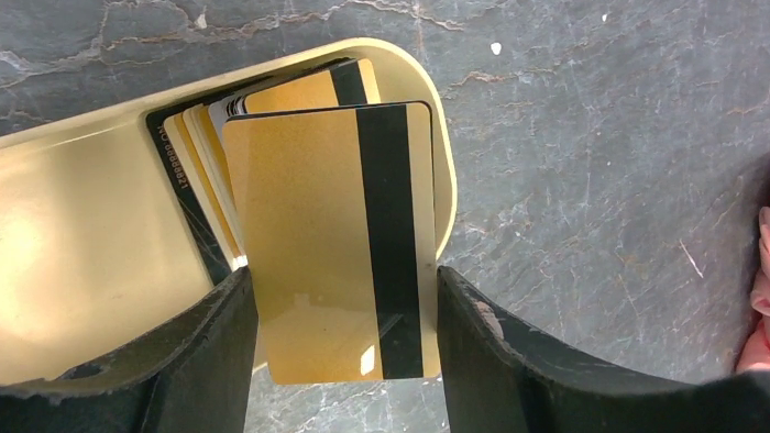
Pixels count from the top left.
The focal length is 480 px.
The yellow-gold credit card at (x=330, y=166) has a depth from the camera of 125 mm.
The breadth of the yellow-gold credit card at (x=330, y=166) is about 52 mm.
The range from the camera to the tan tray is 163 mm.
